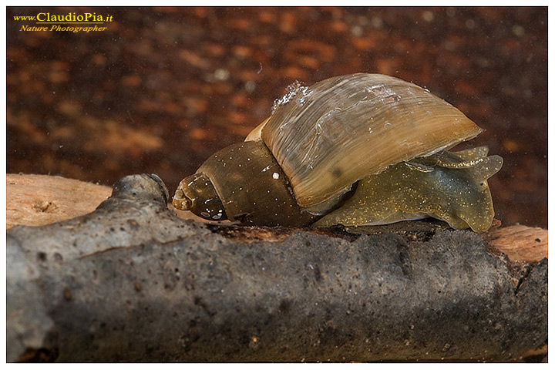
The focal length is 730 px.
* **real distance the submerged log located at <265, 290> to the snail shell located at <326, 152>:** 16 mm
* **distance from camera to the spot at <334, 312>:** 62 mm
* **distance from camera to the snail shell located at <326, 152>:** 69 mm
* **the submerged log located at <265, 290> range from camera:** 61 mm
